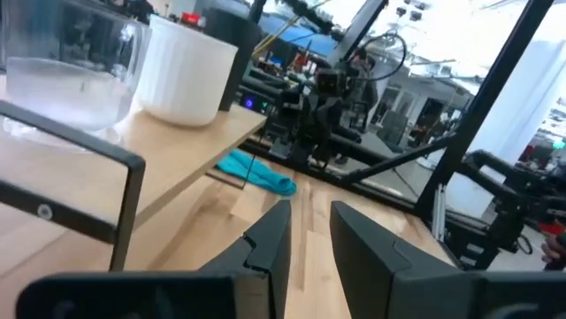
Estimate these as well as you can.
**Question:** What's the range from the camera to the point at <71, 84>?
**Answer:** It's roughly 7.0in from the lens.

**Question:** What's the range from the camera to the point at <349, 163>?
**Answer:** About 31.2in from the camera.

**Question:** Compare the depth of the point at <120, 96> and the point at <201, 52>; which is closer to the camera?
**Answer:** The point at <120, 96> is nearer.

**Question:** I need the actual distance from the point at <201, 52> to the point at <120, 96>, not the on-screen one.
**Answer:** Looks like 3.6in.

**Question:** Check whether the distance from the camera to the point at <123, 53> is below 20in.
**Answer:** Yes

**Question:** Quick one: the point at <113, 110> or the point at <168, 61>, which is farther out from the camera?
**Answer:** Farther: the point at <168, 61>

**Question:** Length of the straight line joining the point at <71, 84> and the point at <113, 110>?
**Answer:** Just about 1.1in.

